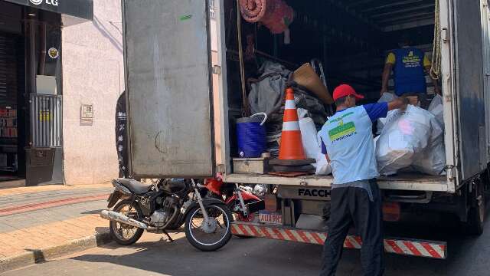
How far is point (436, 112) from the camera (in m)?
4.918
